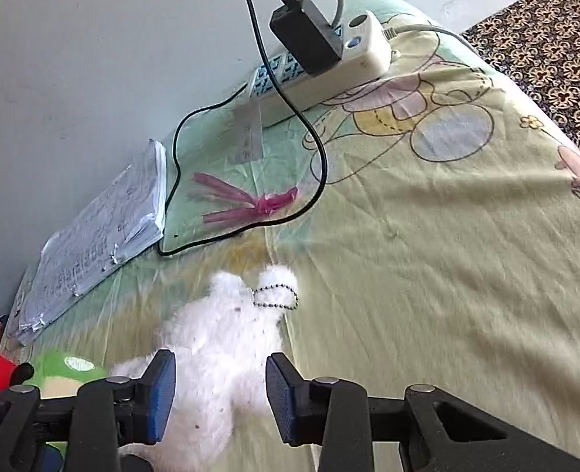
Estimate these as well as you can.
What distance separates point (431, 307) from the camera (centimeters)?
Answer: About 23.2 centimeters
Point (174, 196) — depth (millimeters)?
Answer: About 497 millimeters
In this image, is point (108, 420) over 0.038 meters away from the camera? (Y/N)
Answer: Y
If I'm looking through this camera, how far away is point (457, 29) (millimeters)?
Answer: About 556 millimeters
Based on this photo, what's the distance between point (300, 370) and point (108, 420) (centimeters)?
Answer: About 19.8 centimeters
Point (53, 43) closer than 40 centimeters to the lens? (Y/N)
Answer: N
